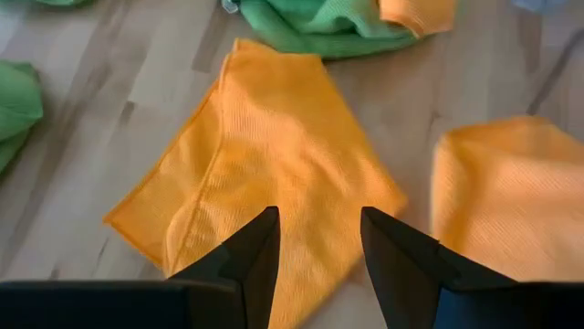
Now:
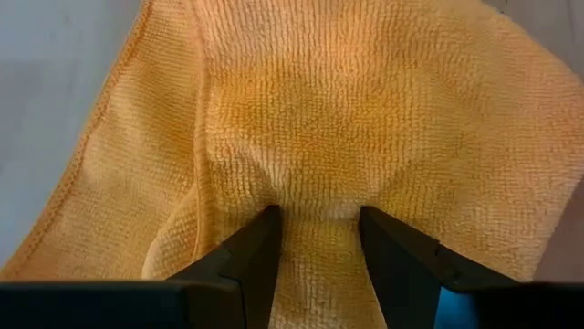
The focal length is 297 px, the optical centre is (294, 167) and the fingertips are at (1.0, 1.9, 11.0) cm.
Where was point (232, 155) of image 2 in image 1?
[221, 183]
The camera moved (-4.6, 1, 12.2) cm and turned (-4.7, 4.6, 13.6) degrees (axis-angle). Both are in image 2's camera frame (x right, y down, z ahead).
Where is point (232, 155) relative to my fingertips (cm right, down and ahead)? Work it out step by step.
In image 1: (221, 183)
Lens distortion: small, but the parallax is too slight for a reliable depth
Estimated depth ~ 10.5 cm
Right of the camera = (x - centre x) * depth / focal length = (232 - 294) * 10.5 / 297 = -2.2 cm
Down from the camera = (y - centre y) * depth / focal length = (155 - 167) * 10.5 / 297 = -0.4 cm
From the fingertips = (right, down, depth) - fingertips = (-2.2, -0.4, 10.5) - (1.0, 1.9, 11.0) = (-3.2, -2.3, -0.5) cm
Between the fingers? no
